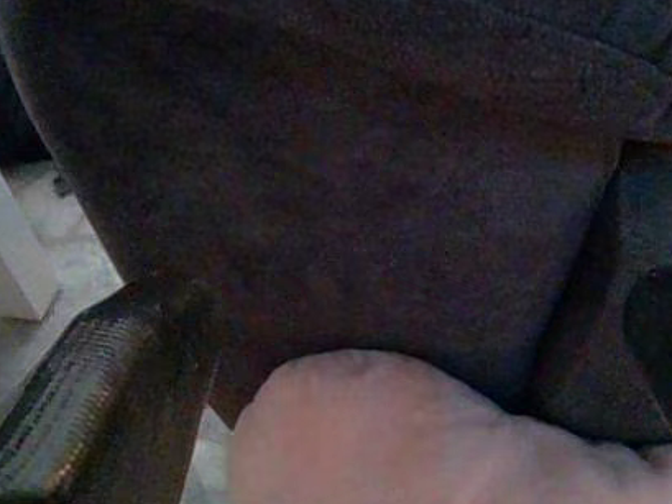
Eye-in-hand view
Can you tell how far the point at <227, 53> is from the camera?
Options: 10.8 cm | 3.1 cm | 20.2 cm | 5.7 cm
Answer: 20.2 cm
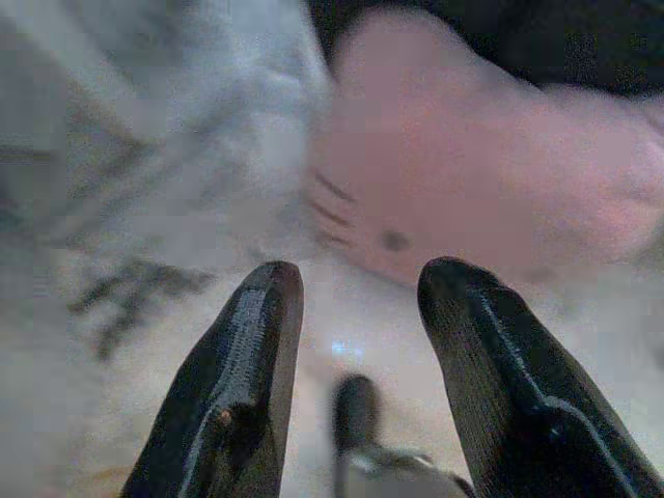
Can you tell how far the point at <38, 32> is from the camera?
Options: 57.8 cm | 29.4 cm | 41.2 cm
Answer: 41.2 cm
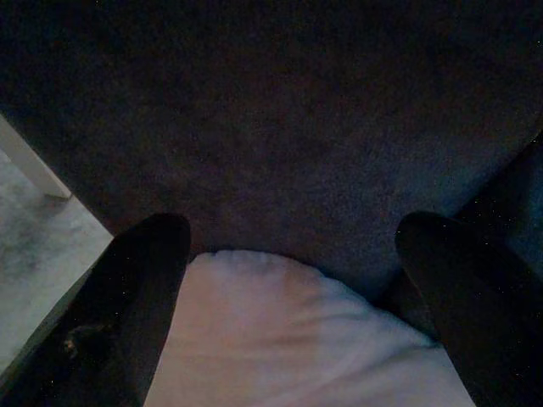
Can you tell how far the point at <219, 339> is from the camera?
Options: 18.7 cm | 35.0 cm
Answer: 18.7 cm
